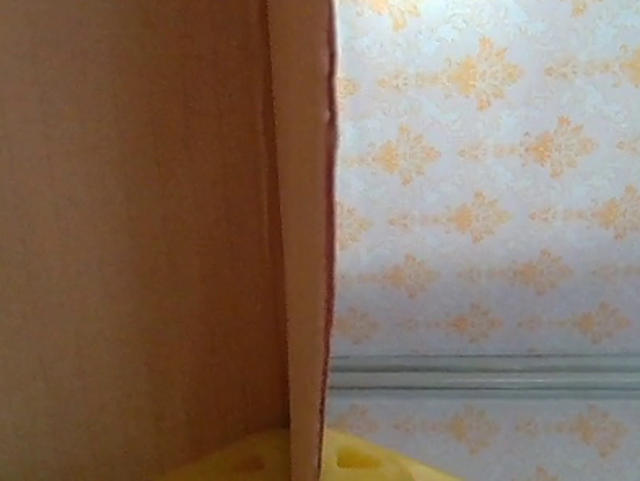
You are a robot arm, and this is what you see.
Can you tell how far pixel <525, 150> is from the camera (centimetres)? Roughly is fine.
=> 52 centimeters.
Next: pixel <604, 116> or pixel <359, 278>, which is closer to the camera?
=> Pixel <604, 116>.
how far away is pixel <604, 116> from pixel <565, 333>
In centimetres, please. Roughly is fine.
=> 26 centimeters.
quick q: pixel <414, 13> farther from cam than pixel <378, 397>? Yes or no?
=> No.
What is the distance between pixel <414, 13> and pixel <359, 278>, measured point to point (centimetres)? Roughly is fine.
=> 27 centimeters.
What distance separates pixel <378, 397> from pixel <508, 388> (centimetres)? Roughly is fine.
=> 14 centimeters.
